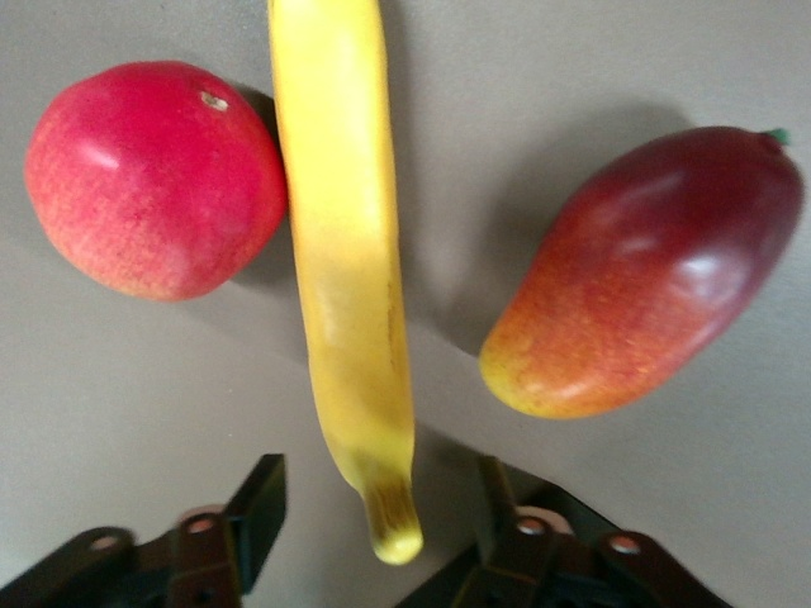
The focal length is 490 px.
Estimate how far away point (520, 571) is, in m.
0.09
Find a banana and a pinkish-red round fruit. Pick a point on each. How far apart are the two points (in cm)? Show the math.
Banana: pixel (349, 280), depth ≈ 17.5 cm
Pinkish-red round fruit: pixel (152, 177), depth ≈ 13.9 cm
Difference across the image ≈ 5.8 cm
Depth difference = 17.5 - 13.9 = 3.6 cm
Straight-line distance = √(difference across the image² + depth difference²) = √(5.8² + 3.6²) = 6.8 cm
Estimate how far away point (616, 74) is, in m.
0.17
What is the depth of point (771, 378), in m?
0.21
